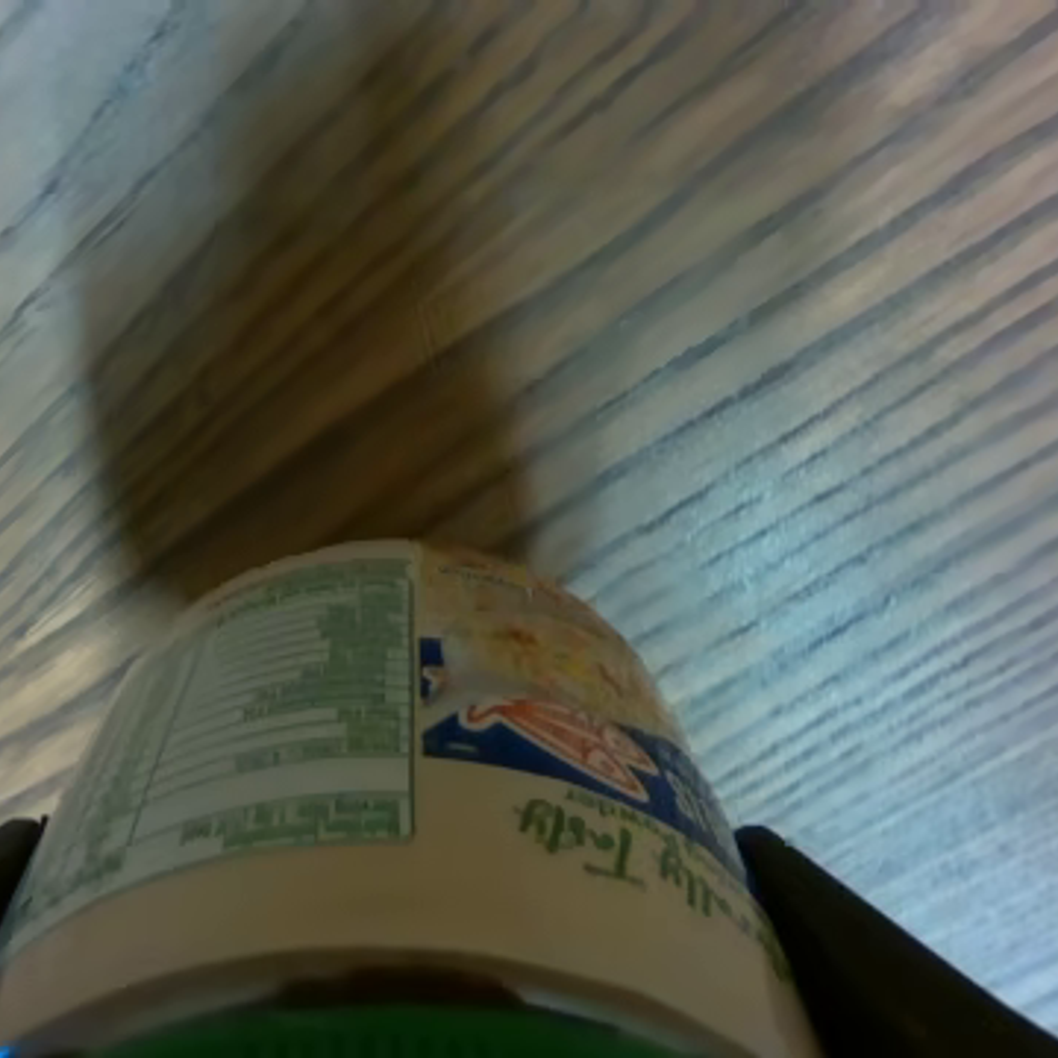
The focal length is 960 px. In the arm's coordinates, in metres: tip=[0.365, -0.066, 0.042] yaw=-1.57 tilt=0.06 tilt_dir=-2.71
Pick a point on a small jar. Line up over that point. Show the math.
Small jar: at (354, 733)
Going straight down, the gripper lands at: (392, 613)
Error right in the image: about -0.004 m
Error up in the image: about 0.027 m, after correcting for the viewing angle (in raw pixels, the point is below the landing spot)
Image right, in the arm's axes = (cos(yaw), sin(yaw)) = (cos(-1.57), sin(-1.57)) = (0.001, -1.000)
Image up, in the arm's axes = (-sin(yaw), cos(yaw)) = (1.000, 0.001)
Move = error right * image right + error up * image up = -0.004 * (0.001, -1.000) + 0.027 * (1.000, 0.001) = (0.027, 0.004) m
New position = tip + move = (0.365, -0.066) + (0.027, 0.004) = (0.392, -0.062) m
Distance to move = sqrt(0.027^2 + 0.004^2) = 0.027 m
Already lined up (within 0.02 m)? 0.027 >= 0.02, so no
